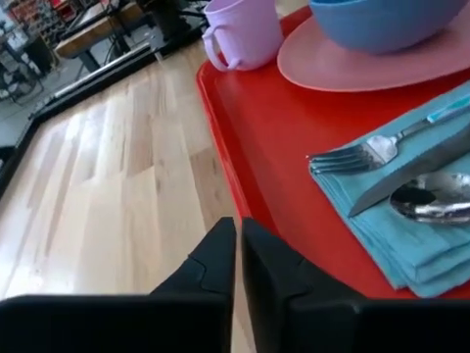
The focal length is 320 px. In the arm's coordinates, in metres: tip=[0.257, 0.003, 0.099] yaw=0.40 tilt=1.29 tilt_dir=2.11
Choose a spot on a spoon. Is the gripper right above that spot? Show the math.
Spoon: pixel (444, 197)
Going straight down, the gripper lands at: (318, 346)
Gap right in the picture: about 0.095 m
Gap up in the picture: about 0.065 m
Picture right, in the arm's axes = (cos(yaw), sin(yaw)) = (cos(0.40), sin(0.40)) = (0.921, 0.389)
Picture up, in the arm's axes = (-sin(yaw), cos(yaw)) = (-0.389, 0.921)
Move = gap right * picture right + gap up * picture up = 0.095 * (0.921, 0.389) + 0.065 * (-0.389, 0.921) = (0.062, 0.097) m
Goal = tip + move = (0.257, 0.003) + (0.062, 0.097) = (0.319, 0.100) m
Distance to move = sqrt(0.062^2 + 0.097^2) = 0.115 m
Lined up (within 0.02 m)? 0.115 >= 0.02, so no
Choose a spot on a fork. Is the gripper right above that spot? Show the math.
Fork: pixel (359, 158)
Going straight down, the gripper lands at: (318, 346)
Gap right in the picture: about 0.066 m
Gap up in the picture: about 0.124 m
Picture right, in the arm's axes = (cos(yaw), sin(yaw)) = (cos(0.40), sin(0.40)) = (0.921, 0.389)
Picture up, in the arm's axes = (-sin(yaw), cos(yaw)) = (-0.389, 0.921)
Move = gap right * picture right + gap up * picture up = 0.066 * (0.921, 0.389) + 0.124 * (-0.389, 0.921) = (0.013, 0.140) m
Goal = tip + move = (0.257, 0.003) + (0.013, 0.140) = (0.270, 0.143) m
Distance to move = sqrt(0.013^2 + 0.140^2) = 0.141 m
Lined up (within 0.02 m)? 0.141 >= 0.02, so no
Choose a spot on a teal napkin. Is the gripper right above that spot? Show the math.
Teal napkin: pixel (429, 256)
Going straight down, the gripper lands at: (318, 346)
Gap right in the picture: about 0.070 m
Gap up in the picture: about 0.031 m
Picture right, in the arm's axes = (cos(yaw), sin(yaw)) = (cos(0.40), sin(0.40)) = (0.921, 0.389)
Picture up, in the arm's axes = (-sin(yaw), cos(yaw)) = (-0.389, 0.921)
Move = gap right * picture right + gap up * picture up = 0.070 * (0.921, 0.389) + 0.031 * (-0.389, 0.921) = (0.052, 0.056) m
Goal = tip + move = (0.257, 0.003) + (0.052, 0.056) = (0.309, 0.059) m
Distance to move = sqrt(0.052^2 + 0.056^2) = 0.076 m
Lined up (within 0.02 m)? 0.076 >= 0.02, so no
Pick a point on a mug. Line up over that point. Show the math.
Mug: pixel (246, 32)
Going straight down, the gripper lands at: (318, 346)
Gap right in the picture: about 0.023 m (as if seen from straight overhead; perspective puts the point's pixel left of the landing spot)
Gap up in the picture: about 0.341 m
Picture right, in the arm's axes = (cos(yaw), sin(yaw)) = (cos(0.40), sin(0.40)) = (0.921, 0.389)
Picture up, in the arm's axes = (-sin(yaw), cos(yaw)) = (-0.389, 0.921)
Move = gap right * picture right + gap up * picture up = 0.023 * (0.921, 0.389) + 0.341 * (-0.389, 0.921) = (-0.111, 0.323) m
Goal = tip + move = (0.257, 0.003) + (-0.111, 0.323) = (0.146, 0.326) m
Distance to move = sqrt((-0.111)^2 + 0.323^2) = 0.342 m
Lined up to begin with (within 0.02 m)? 0.342 >= 0.02, so no
